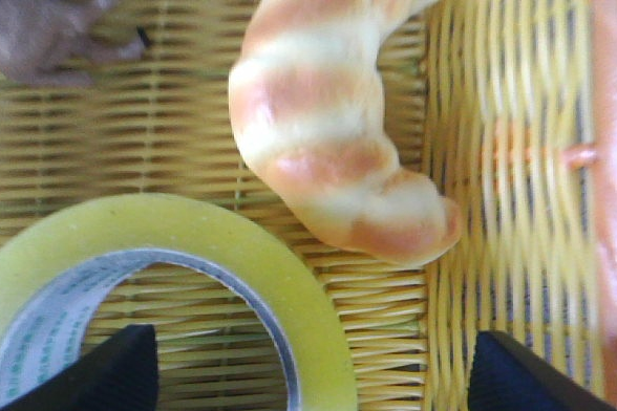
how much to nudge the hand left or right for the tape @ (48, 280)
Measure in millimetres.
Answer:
75 millimetres to the left.
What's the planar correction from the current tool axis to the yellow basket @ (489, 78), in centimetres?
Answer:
Aligning the claw with the yellow basket @ (489, 78) in gripper coordinates takes 5.2 centimetres to the right and 6.1 centimetres up.
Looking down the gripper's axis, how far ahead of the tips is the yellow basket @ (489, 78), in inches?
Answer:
About 3.1 inches.
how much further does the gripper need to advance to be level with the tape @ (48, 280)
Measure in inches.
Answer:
About 1.1 inches.
